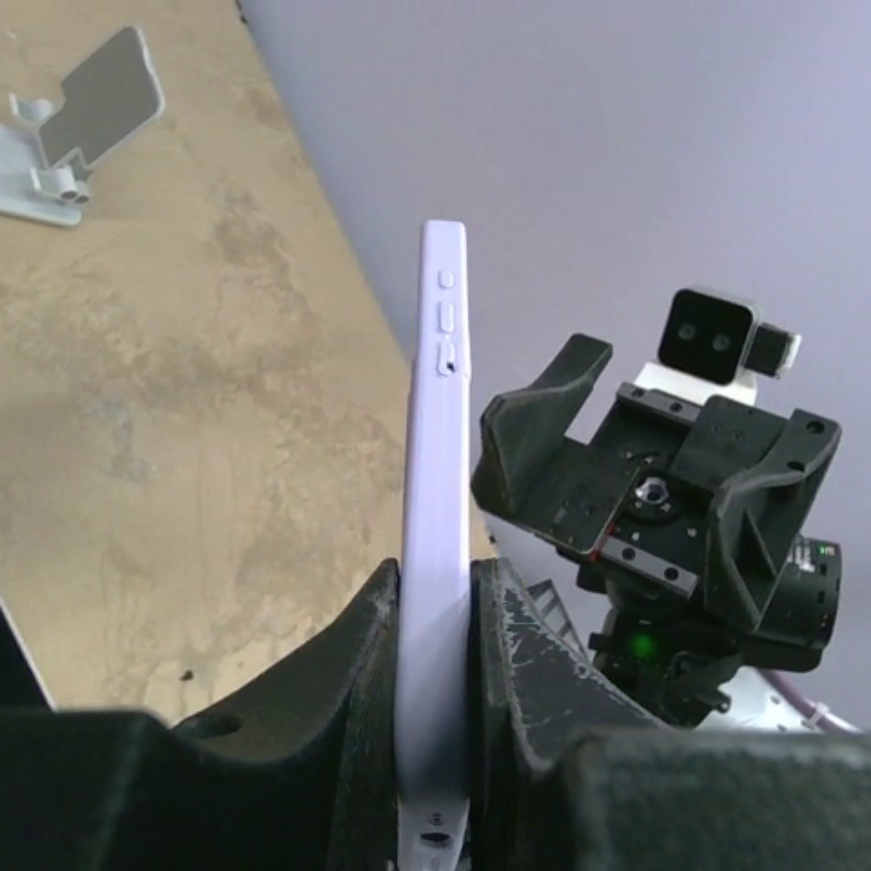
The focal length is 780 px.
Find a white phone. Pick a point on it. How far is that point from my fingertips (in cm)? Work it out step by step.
Where the fingertips would meet: pixel (453, 575), depth ≈ 14.8 cm
White phone: pixel (436, 498), depth ≈ 14.1 cm
Ahead = object depth - fingertip depth = 14.1 - 14.8 = -0.7 cm
Right of the fingertips ≈ -0.3 cm
Down from the fingertips ≈ -1.5 cm
Total distance = sqrt(ahead^2 + right^2 + down^2) = sqrt((-0.7)^2 + (-0.3)^2 + (-1.5)^2) = 1.7 cm
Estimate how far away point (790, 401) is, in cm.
69.2
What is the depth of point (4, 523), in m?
0.395
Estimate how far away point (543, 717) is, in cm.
7.7
